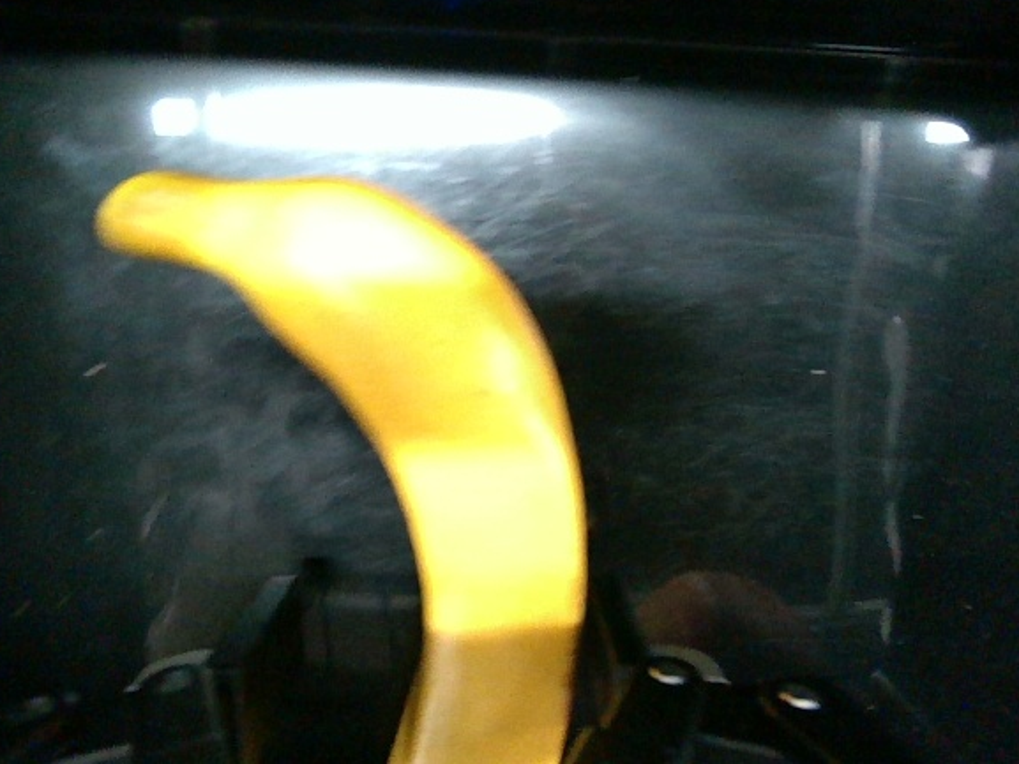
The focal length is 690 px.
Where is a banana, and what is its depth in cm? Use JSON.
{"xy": [369, 288], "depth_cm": 12.2}
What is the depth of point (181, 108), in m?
0.14
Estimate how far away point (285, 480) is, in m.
0.16
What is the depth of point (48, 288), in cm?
14.9
